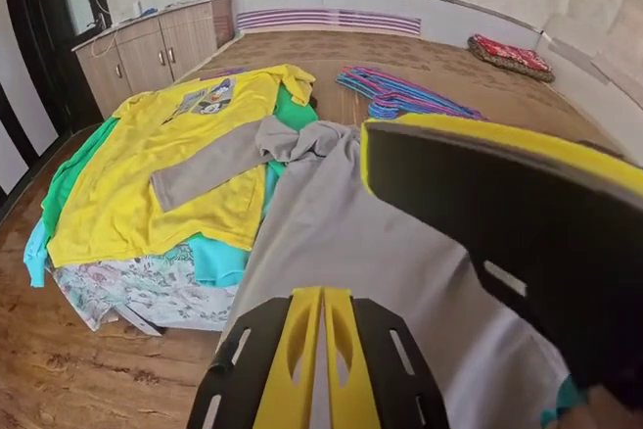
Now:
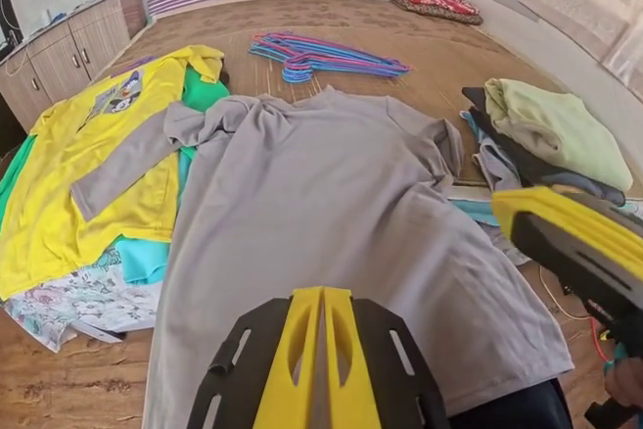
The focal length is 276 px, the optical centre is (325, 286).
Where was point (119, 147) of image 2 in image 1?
[206, 148]
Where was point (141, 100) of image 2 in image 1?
[232, 107]
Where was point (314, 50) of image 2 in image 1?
[400, 89]
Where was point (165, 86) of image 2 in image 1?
[258, 99]
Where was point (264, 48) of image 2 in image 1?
[351, 80]
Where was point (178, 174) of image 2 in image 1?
[264, 186]
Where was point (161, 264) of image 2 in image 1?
[235, 271]
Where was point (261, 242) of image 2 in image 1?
[345, 269]
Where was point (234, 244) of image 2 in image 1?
[318, 265]
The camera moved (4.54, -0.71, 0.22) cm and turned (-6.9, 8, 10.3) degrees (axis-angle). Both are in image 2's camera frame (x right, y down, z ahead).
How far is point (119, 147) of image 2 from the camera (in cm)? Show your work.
Same point in image 1: (206, 148)
Lens distortion: too large to triangulate
Depth by eye ~ 37.6 cm
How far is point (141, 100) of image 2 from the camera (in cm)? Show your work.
Same point in image 1: (232, 107)
Lens distortion: too large to triangulate
Depth by eye ~ 43.4 cm
